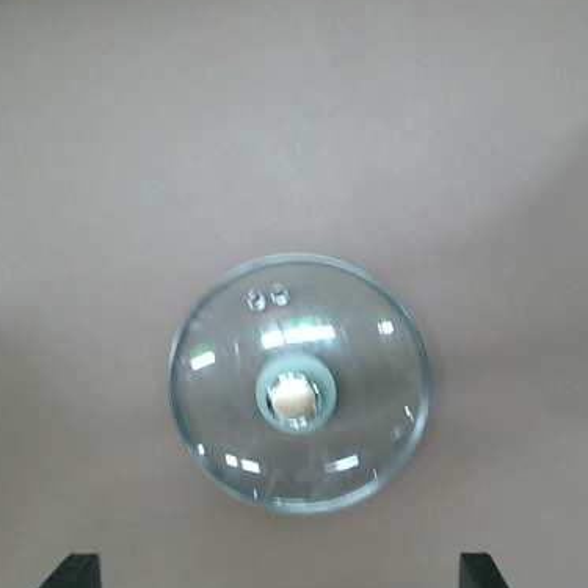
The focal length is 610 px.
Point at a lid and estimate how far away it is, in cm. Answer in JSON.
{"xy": [300, 377], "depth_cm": 50.9}
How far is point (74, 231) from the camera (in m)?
0.543
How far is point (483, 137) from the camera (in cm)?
52.6
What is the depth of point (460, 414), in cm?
56.1
